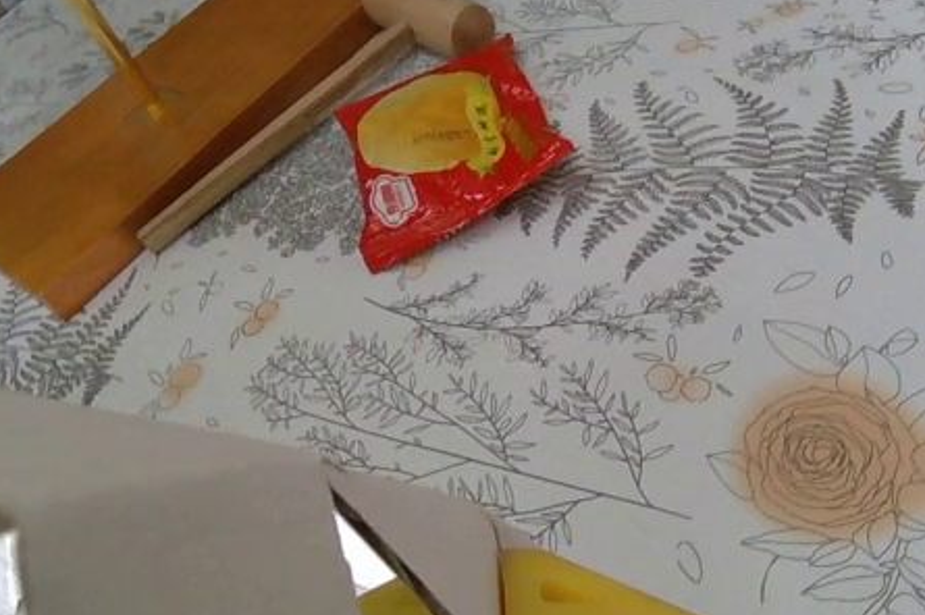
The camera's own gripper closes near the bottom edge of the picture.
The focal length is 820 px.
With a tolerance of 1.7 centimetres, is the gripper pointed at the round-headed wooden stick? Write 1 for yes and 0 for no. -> 0
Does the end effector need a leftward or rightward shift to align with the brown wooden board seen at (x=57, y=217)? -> Left
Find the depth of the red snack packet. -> ~31.5 centimetres
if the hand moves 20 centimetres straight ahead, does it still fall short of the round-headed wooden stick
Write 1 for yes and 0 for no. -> 1
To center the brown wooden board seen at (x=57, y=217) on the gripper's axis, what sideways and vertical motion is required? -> 19.0 centimetres left, then 5.1 centimetres down
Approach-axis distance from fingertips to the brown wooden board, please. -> ~27.2 centimetres
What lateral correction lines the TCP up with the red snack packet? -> 0.9 centimetres left
